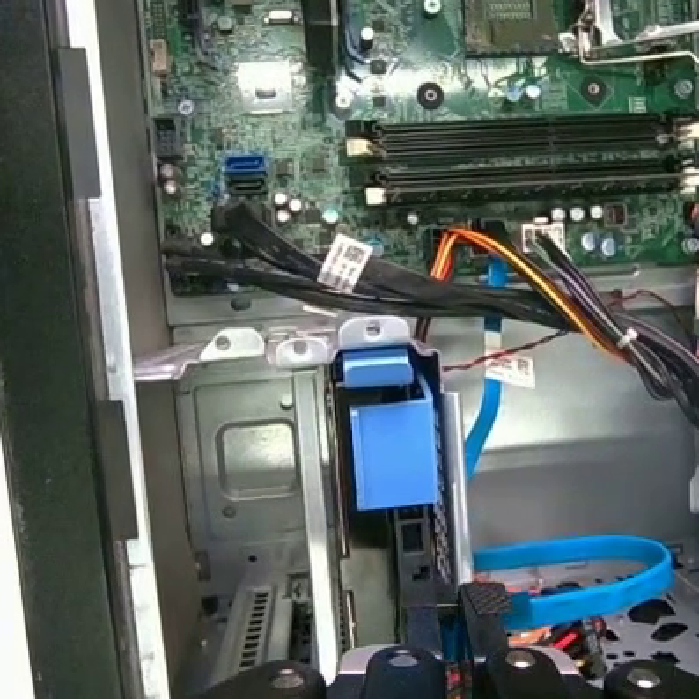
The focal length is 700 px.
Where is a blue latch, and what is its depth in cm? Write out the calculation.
Pixel: (395, 442)
Endpoints: (385, 347), (400, 505)
Span in the image = √((400 - 385)² + (505 - 347)²) = 159 px
Actual span ≈ 4.0 cm
Distance from the camera = focal length · actual span / span in the image = 700 · 4.0 / 159 = 17.6 cm
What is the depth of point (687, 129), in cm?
30.6
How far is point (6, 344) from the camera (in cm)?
14.5
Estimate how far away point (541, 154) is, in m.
0.312
